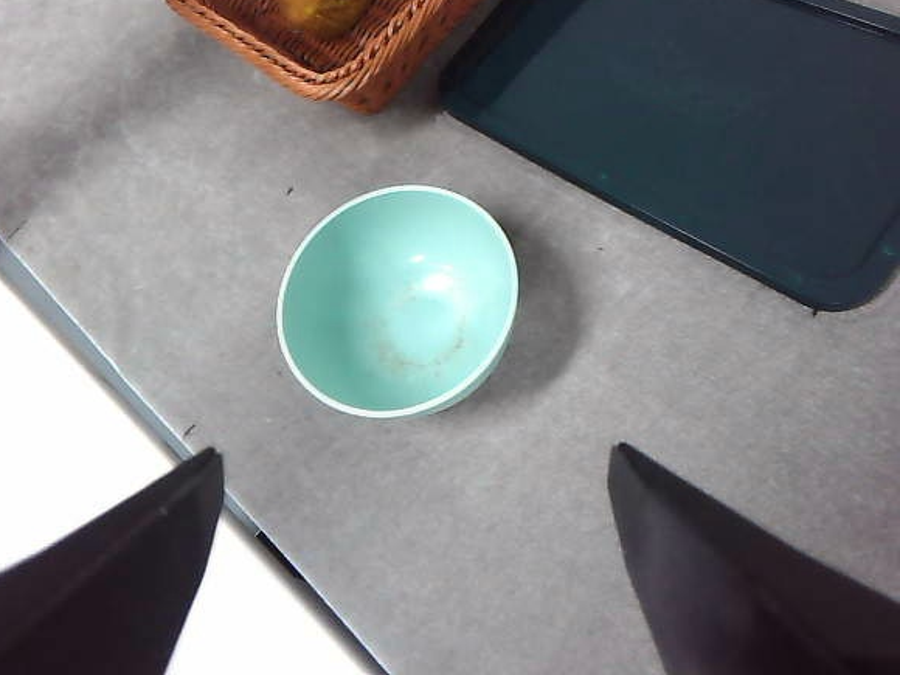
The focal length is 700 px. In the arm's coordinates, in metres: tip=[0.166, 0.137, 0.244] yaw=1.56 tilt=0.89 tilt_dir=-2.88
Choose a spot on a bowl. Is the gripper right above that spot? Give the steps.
Bowl: at (399, 301)
Where the gripper would land: (569, 586)
Gap right in the picture ≈ -0.079 m
Gap up in the picture ≈ 0.146 m
Picture right, in the arm's axes = (cos(yaw), sin(yaw)) = (cos(1.56), sin(1.56)) = (0.011, 1.000)
Picture up, in the arm's axes = (-sin(yaw), cos(yaw)) = (-1.000, 0.011)
Move = gap right × picture right + gap up × picture up = -0.079 × (0.011, 1.000) + 0.146 × (-1.000, 0.011) = (-0.147, -0.077) m
New position = tip + move = (0.166, 0.137) + (-0.147, -0.077) = (0.019, 0.060) m
Length of the move = √((-0.147)² + (-0.077)²) = 0.166 m
Lined up (within 0.02 m)? 0.166 ≥ 0.02, so no
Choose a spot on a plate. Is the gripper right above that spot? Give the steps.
Plate: at (699, 103)
Where the gripper would land: (569, 586)
Gap right in the picture ≈ 0.092 m
Gap up in the picture ≈ 0.242 m
Picture right, in the arm's axes = (cos(yaw), sin(yaw)) = (cos(1.56), sin(1.56)) = (0.011, 1.000)
Picture up, in the arm's axes = (-sin(yaw), cos(yaw)) = (-1.000, 0.011)
Move = gap right × picture right + gap up × picture up = 0.092 × (0.011, 1.000) + 0.242 × (-1.000, 0.011) = (-0.241, 0.095) m
New position = tip + move = (0.166, 0.137) + (-0.241, 0.095) = (-0.075, 0.232) m
Length of the move = √((-0.241)² + 0.095²) = 0.259 m
Lined up (within 0.02 m)? 0.259 ≥ 0.02, so no
